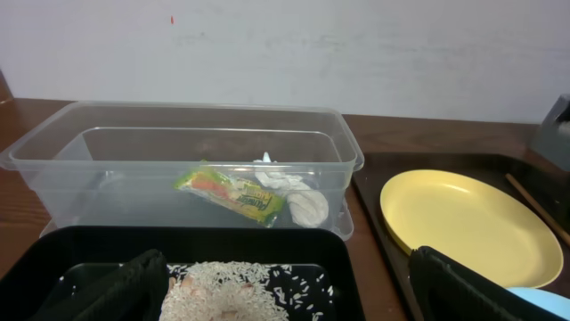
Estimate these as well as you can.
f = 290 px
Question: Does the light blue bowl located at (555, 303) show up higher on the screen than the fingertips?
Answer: no

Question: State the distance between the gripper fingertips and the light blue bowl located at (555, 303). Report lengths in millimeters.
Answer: 248

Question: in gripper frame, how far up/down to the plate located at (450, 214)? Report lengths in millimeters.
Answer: down by 144

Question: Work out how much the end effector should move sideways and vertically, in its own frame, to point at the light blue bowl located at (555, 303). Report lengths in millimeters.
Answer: right by 203; down by 120

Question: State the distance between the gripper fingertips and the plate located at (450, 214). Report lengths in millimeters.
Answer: 332

